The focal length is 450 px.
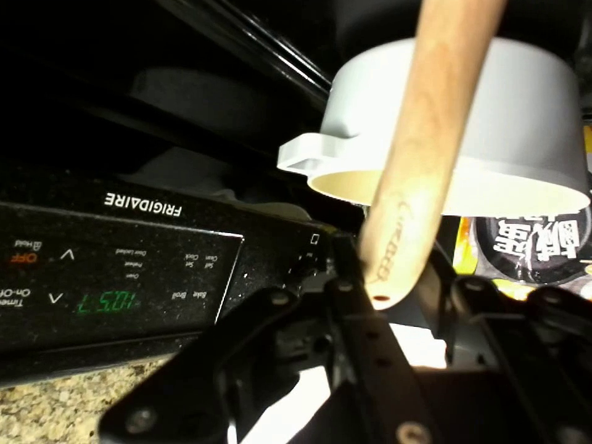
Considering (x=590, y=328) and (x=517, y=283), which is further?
(x=517, y=283)

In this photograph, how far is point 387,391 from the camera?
0.08 m

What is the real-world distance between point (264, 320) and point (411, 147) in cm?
7.0

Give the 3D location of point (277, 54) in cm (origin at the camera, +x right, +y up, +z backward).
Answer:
(-1.7, 15.4, -41.6)

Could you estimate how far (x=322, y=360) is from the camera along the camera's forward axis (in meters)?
0.12

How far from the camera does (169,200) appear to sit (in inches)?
12.92

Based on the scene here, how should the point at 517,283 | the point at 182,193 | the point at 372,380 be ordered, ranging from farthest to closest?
the point at 517,283 → the point at 182,193 → the point at 372,380

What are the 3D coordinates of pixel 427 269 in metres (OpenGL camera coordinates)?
(0.044, -0.016, -0.150)

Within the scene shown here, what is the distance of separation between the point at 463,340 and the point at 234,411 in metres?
0.06

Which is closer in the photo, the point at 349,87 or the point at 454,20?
the point at 454,20

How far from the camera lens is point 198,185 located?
1.248ft

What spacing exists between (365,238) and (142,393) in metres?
0.09

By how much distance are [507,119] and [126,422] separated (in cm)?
31.3

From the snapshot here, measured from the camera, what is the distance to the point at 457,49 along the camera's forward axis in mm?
127

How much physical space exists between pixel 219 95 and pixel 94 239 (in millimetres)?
164

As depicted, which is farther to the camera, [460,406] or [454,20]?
[454,20]

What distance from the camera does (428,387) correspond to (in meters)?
0.09

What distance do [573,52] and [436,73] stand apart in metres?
0.32

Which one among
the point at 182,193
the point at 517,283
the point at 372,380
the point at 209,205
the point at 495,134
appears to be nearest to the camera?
the point at 372,380

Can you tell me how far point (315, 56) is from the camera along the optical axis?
439mm

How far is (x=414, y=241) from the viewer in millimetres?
147

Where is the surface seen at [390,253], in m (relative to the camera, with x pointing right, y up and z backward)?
(0.031, -0.011, -0.149)

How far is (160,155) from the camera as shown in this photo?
1.122ft
